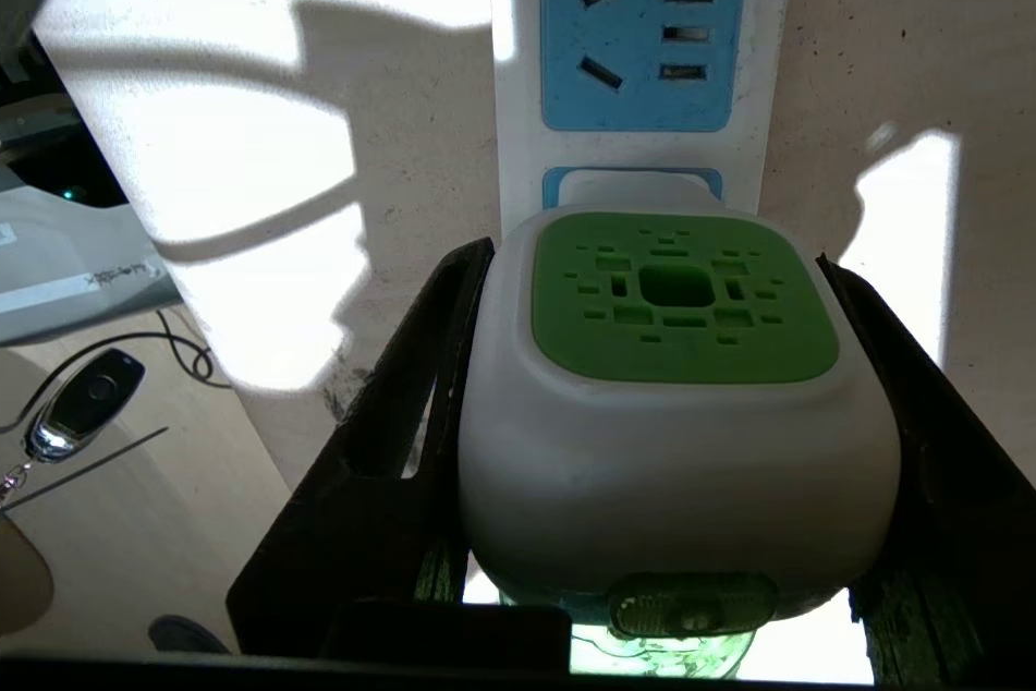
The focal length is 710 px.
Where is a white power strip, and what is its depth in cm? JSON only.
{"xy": [543, 153], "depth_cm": 14.5}
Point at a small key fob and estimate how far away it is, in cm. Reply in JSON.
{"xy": [73, 416], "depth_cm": 35.1}
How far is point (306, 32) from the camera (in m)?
0.151
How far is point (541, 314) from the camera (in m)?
0.086
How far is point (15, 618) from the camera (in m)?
1.456
